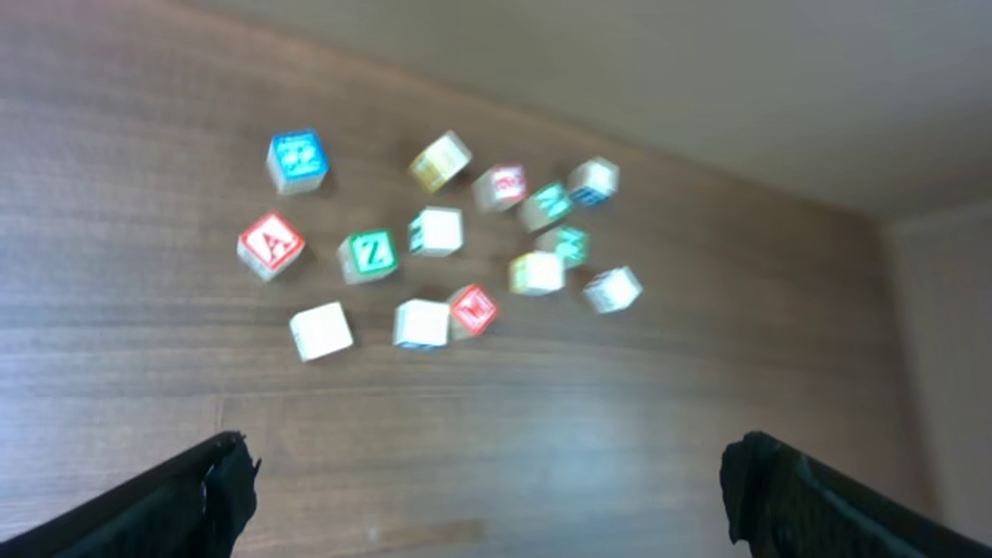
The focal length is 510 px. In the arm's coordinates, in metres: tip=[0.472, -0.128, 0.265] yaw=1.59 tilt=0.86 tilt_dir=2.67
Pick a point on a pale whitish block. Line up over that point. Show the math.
Pale whitish block: at (318, 326)
Going straight down, the gripper lands at: (294, 430)
Offset right in the picture: about 0.004 m
Offset up in the picture: about 0.065 m
Picture right, in the arm's axes = (cos(yaw), sin(yaw)) = (cos(1.59), sin(1.59)) = (-0.019, 1.000)
Picture up, in the arm's axes = (-sin(yaw), cos(yaw)) = (-1.000, -0.019)
Move = offset right * picture right + offset up * picture up = 0.004 * (-0.019, 1.000) + 0.065 * (-1.000, -0.019) = (-0.065, 0.003) m
New position = tip + move = (0.472, -0.128) + (-0.065, 0.003) = (0.407, -0.125) m
Distance to move = sqrt((-0.065)^2 + 0.003^2) = 0.065 m
Already lined up (within 0.02 m)? 0.065 >= 0.02, so no
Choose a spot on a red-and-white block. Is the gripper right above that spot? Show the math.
Red-and-white block: at (270, 242)
Going straight down, the gripper lands at: (294, 430)
Offset right in the picture: about -0.031 m
Offset up in the picture: about 0.116 m
Picture right, in the arm's axes = (cos(yaw), sin(yaw)) = (cos(1.59), sin(1.59)) = (-0.019, 1.000)
Picture up, in the arm's axes = (-sin(yaw), cos(yaw)) = (-1.000, -0.019)
Move = offset right * picture right + offset up * picture up = -0.031 * (-0.019, 1.000) + 0.116 * (-1.000, -0.019) = (-0.115, -0.033) m
New position = tip + move = (0.472, -0.128) + (-0.115, -0.033) = (0.357, -0.161) m
Distance to move = sqrt((-0.115)^2 + (-0.033)^2) = 0.120 m
Lined up (within 0.02 m)? 0.120 >= 0.02, so no
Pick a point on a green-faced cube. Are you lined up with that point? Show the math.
Green-faced cube: at (366, 253)
Going straight down, the gripper lands at: (294, 430)
Offset right in the picture: about 0.031 m
Offset up in the picture: about 0.118 m
Picture right, in the arm's axes = (cos(yaw), sin(yaw)) = (cos(1.59), sin(1.59)) = (-0.019, 1.000)
Picture up, in the arm's axes = (-sin(yaw), cos(yaw)) = (-1.000, -0.019)
Move = offset right * picture right + offset up * picture up = 0.031 * (-0.019, 1.000) + 0.118 * (-1.000, -0.019) = (-0.119, 0.029) m
New position = tip + move = (0.472, -0.128) + (-0.119, 0.029) = (0.353, -0.099) m
Distance to move = sqrt((-0.119)^2 + 0.029^2) = 0.122 m
Lined up (within 0.02 m)? 0.122 >= 0.02, so no
